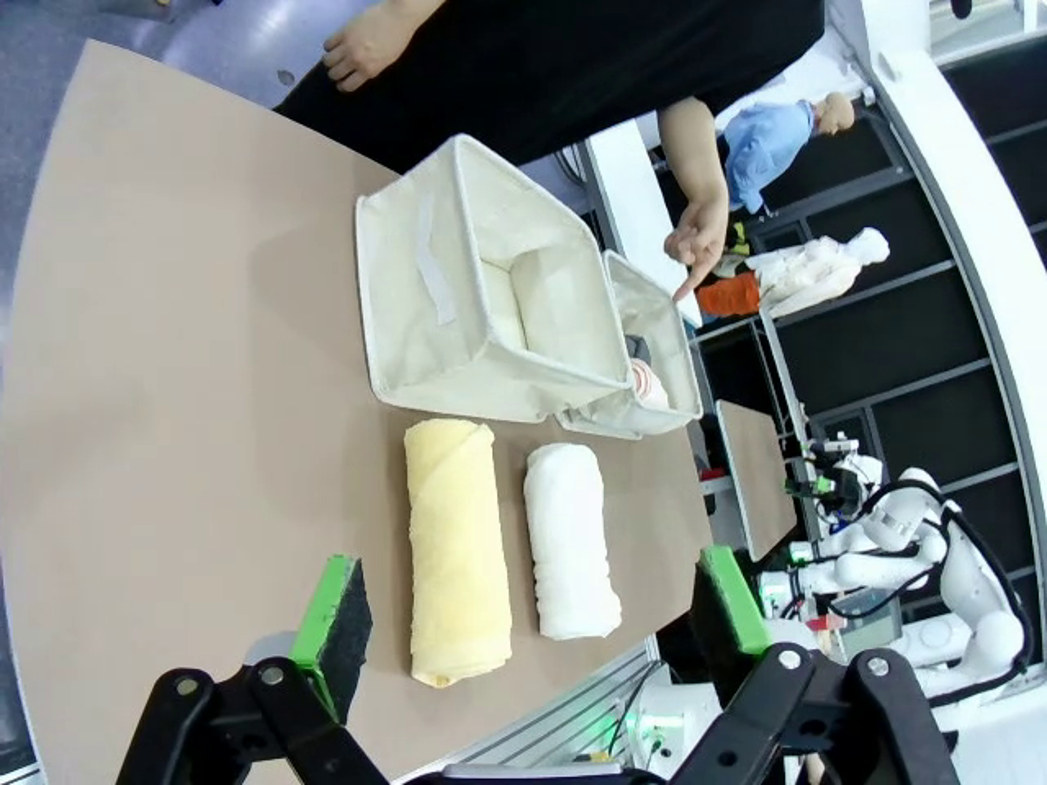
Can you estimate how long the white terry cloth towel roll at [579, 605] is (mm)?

203 millimeters

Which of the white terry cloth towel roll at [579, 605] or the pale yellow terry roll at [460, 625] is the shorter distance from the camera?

the pale yellow terry roll

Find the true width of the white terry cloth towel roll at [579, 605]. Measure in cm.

7.8 centimeters

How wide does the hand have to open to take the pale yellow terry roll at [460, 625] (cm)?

7.3 centimeters

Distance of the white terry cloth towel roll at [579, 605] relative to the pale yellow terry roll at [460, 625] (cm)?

18.3 centimeters

